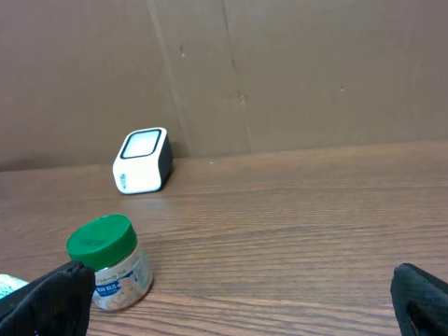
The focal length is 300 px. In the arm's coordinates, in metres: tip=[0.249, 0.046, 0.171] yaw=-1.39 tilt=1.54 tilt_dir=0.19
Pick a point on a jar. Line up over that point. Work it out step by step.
Jar: pixel (105, 246)
Where the gripper would land: below the picture
Offset right in the picture: about -0.160 m
Offset up in the picture: about 0.156 m
Picture right, in the arm's axes = (cos(yaw), sin(yaw)) = (cos(-1.39), sin(-1.39)) = (0.180, -0.984)
Picture up, in the arm's axes = (-sin(yaw), cos(yaw)) = (0.984, 0.180)
Move = offset right * picture right + offset up * picture up = -0.160 * (0.180, -0.984) + 0.156 * (0.984, 0.180) = (0.125, 0.186) m
Target = tip + move = (0.249, 0.046) + (0.125, 0.186) = (0.374, 0.232) m
Length of the move = sqrt(0.125^2 + 0.186^2) = 0.224 m
Lined up already (within 0.02 m)? 0.224 >= 0.02, so no
